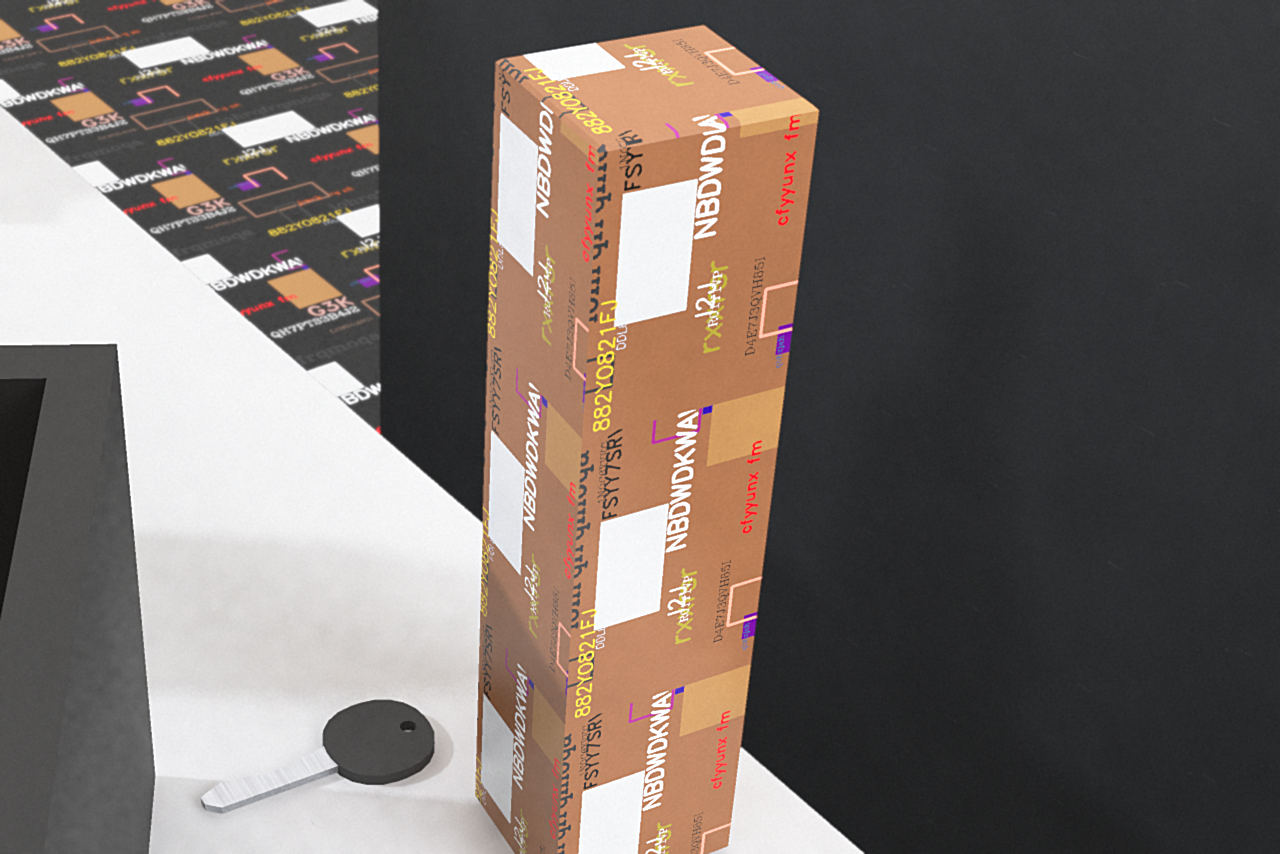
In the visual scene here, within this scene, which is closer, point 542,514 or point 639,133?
point 639,133

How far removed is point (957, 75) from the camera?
0.81 metres

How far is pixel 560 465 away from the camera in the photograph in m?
0.40

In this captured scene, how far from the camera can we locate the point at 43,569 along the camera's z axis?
1.189 ft

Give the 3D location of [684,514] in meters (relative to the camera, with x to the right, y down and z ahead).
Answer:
(0.009, 0.018, 0.417)

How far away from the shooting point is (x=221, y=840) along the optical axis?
0.47 metres

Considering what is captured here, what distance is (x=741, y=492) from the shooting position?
422 millimetres

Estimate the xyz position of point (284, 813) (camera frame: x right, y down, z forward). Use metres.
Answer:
(-0.083, 0.090, 0.483)

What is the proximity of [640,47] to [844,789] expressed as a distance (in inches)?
27.06

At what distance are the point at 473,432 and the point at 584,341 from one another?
83.4cm

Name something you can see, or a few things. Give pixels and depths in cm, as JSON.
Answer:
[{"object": "key", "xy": [345, 751], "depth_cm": 49.7}]

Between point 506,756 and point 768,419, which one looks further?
point 506,756

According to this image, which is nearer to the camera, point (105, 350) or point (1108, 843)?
point (105, 350)

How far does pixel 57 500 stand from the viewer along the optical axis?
37.9 cm

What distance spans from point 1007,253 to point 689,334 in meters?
0.46

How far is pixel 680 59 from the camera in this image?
0.39 m

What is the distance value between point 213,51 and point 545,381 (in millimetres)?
2035

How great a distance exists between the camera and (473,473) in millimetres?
1226
